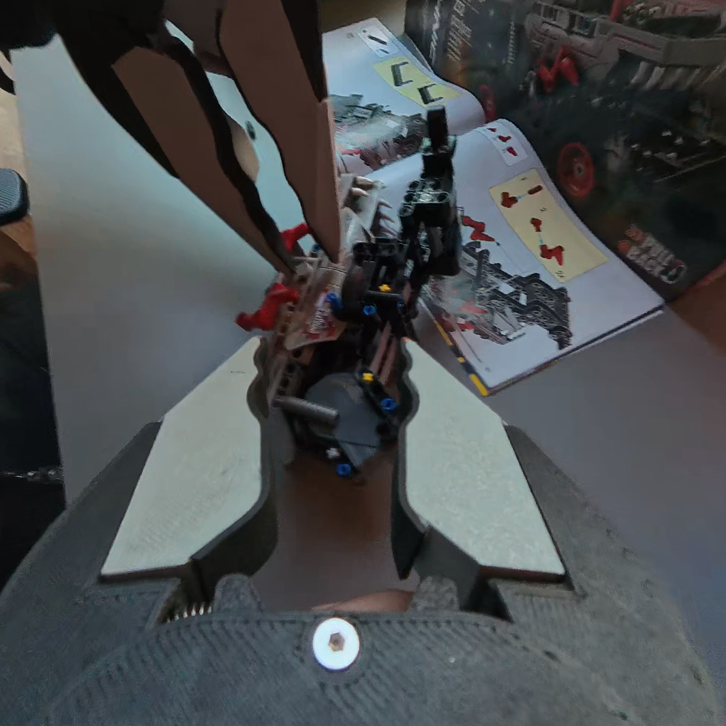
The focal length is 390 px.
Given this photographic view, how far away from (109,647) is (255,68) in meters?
0.168

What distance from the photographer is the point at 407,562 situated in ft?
0.244

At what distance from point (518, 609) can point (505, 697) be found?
0.014 meters

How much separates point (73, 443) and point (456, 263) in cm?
24.8

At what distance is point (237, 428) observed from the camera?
0.089 metres

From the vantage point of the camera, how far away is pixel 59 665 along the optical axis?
1.82 inches

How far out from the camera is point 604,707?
0.148ft

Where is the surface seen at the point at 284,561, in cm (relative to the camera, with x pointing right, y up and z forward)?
(-4.1, -10.2, 19.1)

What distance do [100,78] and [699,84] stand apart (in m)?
0.258

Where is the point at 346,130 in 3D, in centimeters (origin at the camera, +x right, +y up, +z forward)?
(-1.5, 18.2, 31.1)

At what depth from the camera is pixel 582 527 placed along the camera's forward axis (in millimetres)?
72

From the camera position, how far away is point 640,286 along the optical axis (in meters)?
0.260

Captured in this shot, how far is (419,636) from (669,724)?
30 millimetres

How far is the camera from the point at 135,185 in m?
0.311

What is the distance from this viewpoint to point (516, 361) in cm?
23.8

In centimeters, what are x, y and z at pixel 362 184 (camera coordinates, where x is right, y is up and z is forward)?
(-0.2, 9.7, 21.6)

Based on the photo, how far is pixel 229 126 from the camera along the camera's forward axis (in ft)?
0.579
